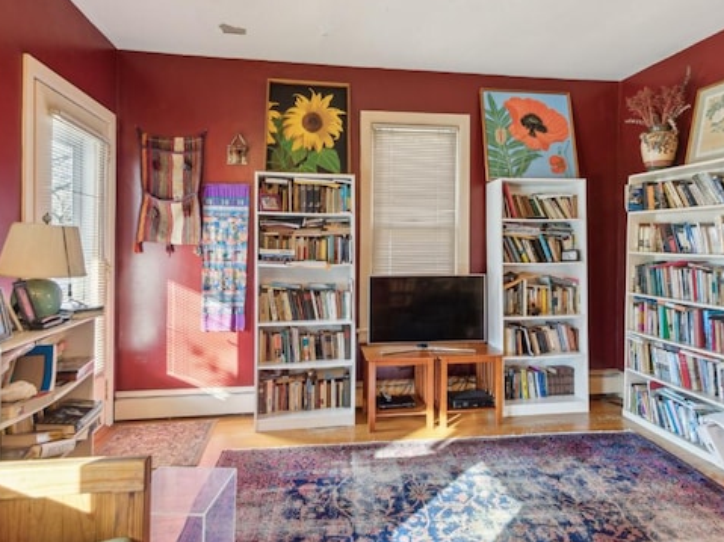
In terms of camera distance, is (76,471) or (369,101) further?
(369,101)

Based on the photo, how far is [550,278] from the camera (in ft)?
13.2

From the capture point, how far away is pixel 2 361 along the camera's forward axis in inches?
69.1

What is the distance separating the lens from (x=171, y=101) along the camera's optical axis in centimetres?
385

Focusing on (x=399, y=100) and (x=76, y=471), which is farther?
(x=399, y=100)

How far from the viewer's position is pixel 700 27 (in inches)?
124

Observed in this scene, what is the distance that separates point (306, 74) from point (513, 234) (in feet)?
6.86

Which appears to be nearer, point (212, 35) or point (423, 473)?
point (423, 473)

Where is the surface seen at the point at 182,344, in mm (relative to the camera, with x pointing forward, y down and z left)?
(3889, 576, 1390)

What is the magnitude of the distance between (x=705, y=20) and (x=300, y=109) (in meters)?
2.86

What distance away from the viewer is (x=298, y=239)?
3697mm

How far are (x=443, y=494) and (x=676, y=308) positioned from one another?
6.84 ft

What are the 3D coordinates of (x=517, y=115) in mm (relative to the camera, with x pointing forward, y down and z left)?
(4097, -1322, -1326)

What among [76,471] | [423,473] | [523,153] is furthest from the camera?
[523,153]

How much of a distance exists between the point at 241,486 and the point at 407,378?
1.72 m

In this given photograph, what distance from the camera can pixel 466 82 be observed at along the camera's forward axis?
161 inches

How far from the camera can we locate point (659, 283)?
3.45 m

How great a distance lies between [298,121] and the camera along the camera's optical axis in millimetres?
3922

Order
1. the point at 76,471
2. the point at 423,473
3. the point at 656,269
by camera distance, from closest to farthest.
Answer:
the point at 76,471
the point at 423,473
the point at 656,269

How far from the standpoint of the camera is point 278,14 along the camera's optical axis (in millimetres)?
3116

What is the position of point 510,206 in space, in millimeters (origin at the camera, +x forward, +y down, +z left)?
(3830, -517, -1180)

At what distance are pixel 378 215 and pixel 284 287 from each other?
980 mm

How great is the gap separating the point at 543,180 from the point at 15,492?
12.1ft
